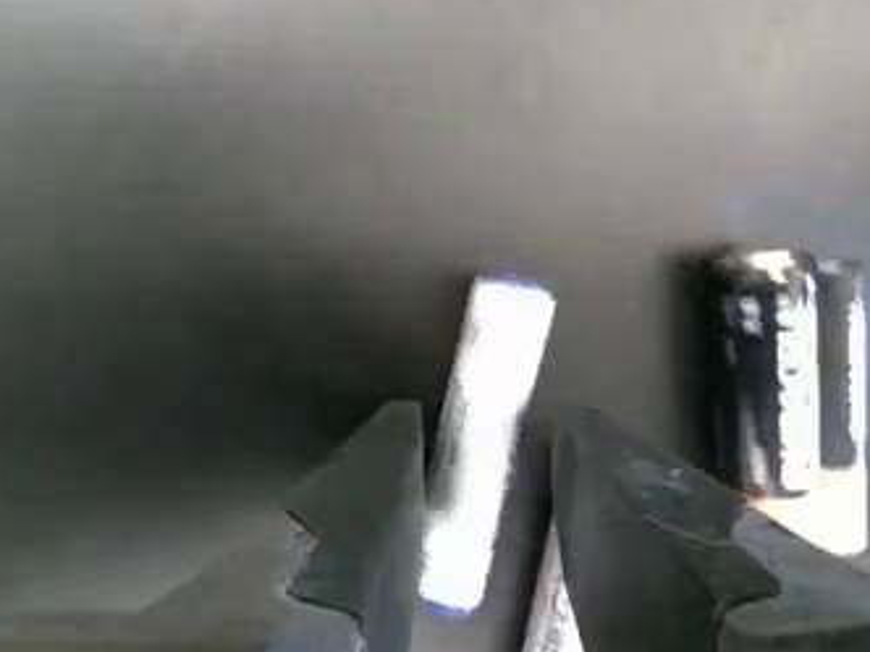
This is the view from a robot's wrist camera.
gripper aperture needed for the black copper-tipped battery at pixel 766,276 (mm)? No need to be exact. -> 12 mm.
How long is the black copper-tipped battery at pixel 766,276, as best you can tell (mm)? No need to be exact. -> 33 mm.
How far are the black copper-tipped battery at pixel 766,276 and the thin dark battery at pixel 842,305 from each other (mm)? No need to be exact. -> 14 mm.
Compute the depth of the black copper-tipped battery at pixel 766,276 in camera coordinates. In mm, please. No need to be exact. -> 110 mm.
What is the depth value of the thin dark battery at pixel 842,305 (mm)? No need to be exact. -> 115 mm.
